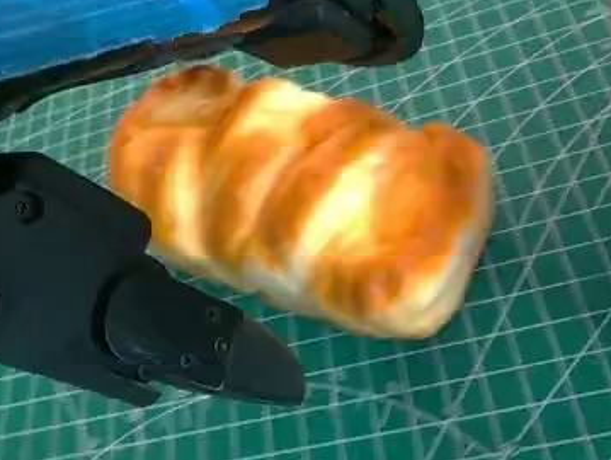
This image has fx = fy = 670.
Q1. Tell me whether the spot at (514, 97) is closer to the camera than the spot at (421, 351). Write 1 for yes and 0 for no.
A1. 0

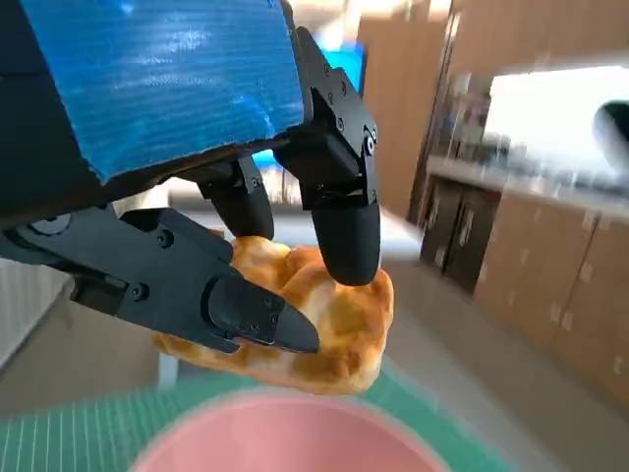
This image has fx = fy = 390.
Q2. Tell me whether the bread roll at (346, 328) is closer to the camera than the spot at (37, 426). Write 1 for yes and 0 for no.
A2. 1

